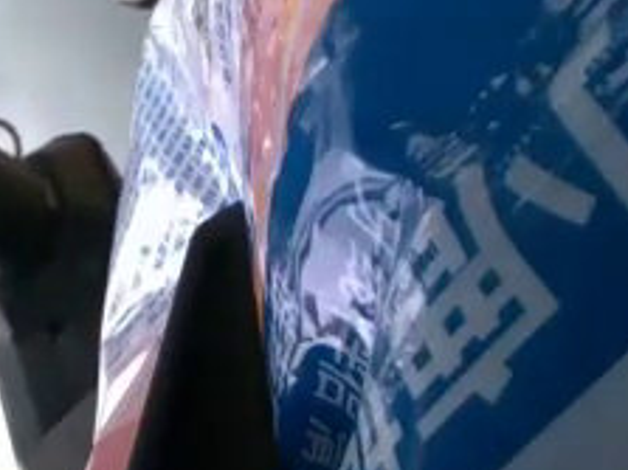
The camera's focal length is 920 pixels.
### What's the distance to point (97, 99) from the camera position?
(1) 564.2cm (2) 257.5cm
2

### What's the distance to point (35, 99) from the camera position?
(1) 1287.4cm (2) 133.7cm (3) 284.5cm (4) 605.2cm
3

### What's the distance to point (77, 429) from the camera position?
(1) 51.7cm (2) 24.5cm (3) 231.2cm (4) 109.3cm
1

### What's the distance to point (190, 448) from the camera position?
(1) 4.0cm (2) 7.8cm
2

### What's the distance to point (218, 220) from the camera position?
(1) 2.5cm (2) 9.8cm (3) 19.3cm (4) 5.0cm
2

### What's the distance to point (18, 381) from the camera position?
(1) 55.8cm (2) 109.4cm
1

